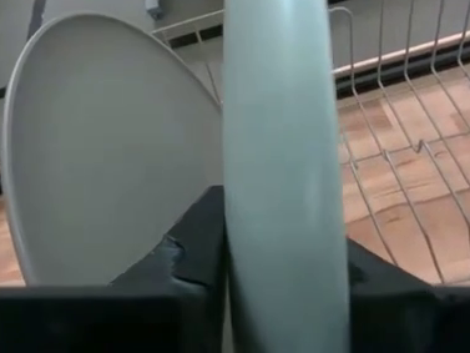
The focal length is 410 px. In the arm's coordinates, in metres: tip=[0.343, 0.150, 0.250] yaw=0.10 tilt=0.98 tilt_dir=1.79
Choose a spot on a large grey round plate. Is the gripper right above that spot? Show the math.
Large grey round plate: pixel (76, 126)
Where the gripper would land: (278, 345)
Error right in the picture ≈ -0.085 m
Error up in the picture ≈ 0.071 m
Picture right, in the arm's axes = (cos(yaw), sin(yaw)) = (cos(0.10), sin(0.10)) = (0.995, 0.100)
Picture up, in the arm's axes = (-sin(yaw), cos(yaw)) = (-0.100, 0.995)
Move = error right * picture right + error up * picture up = -0.085 * (0.995, 0.100) + 0.071 * (-0.100, 0.995) = (-0.092, 0.062) m
Goal = tip + move = (0.343, 0.150) + (-0.092, 0.062) = (0.251, 0.212) m
Distance to move = sqrt((-0.092)^2 + 0.062^2) = 0.111 m
Lined up (within 0.02 m)? 0.111 >= 0.02, so no
